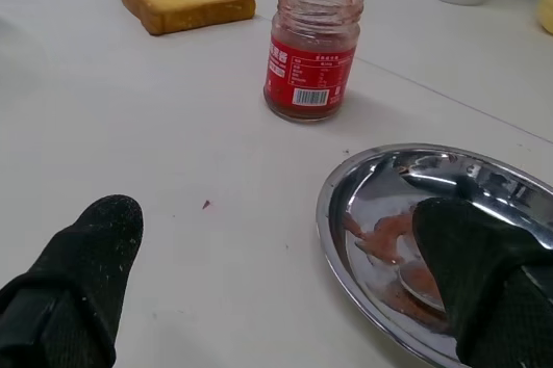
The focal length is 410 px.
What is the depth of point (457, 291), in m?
0.081
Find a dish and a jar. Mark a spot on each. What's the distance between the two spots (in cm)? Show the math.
Dish: pixel (336, 244), depth ~ 19.0 cm
Jar: pixel (312, 50), depth ~ 26.1 cm
Offset in the image plane ~ 11.3 cm
Depth offset = 26.1 - 19.0 = 7.1 cm
Straight-line distance = sqrt(offset in the image plane**2 + depth offset**2) = sqrt(11.3**2 + 7.1**2) = 13.3 cm
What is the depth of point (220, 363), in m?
0.164
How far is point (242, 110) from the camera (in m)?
0.297
